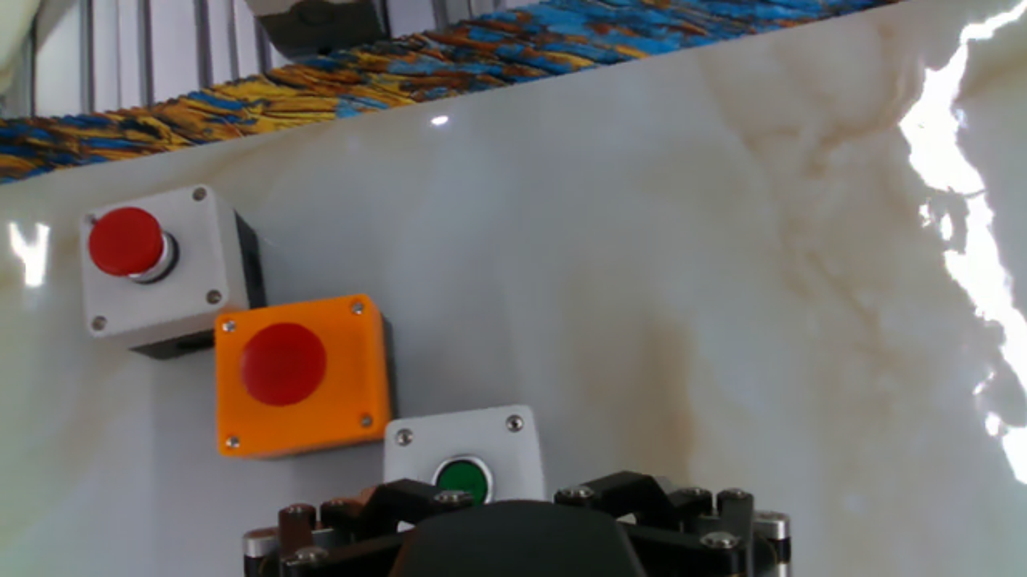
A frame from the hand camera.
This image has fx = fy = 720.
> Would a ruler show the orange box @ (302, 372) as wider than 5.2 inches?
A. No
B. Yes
A
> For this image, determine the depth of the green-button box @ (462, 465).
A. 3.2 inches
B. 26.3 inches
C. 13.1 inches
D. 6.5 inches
C
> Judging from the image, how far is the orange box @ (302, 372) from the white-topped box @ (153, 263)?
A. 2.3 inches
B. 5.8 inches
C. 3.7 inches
C
